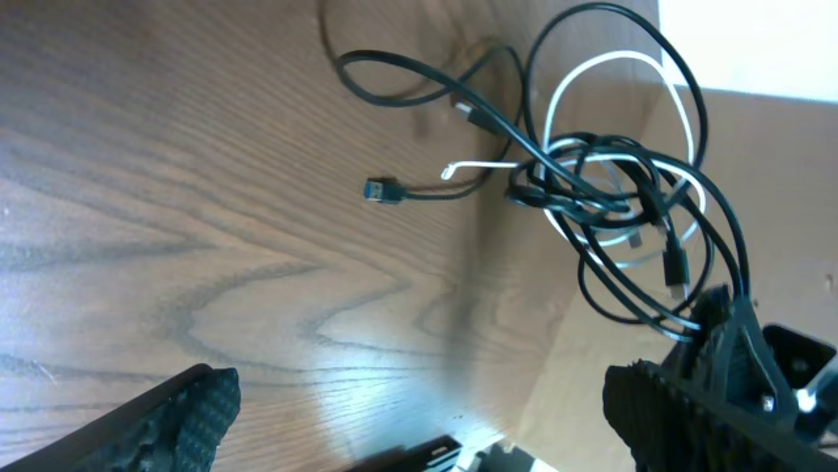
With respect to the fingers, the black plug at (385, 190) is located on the left.
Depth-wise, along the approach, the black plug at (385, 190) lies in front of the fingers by 21.4 centimeters.
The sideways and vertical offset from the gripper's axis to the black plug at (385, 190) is 2.6 centimeters to the left and 3.2 centimeters down.
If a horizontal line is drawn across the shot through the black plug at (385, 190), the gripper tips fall below it.
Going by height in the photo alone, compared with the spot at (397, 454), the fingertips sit higher.
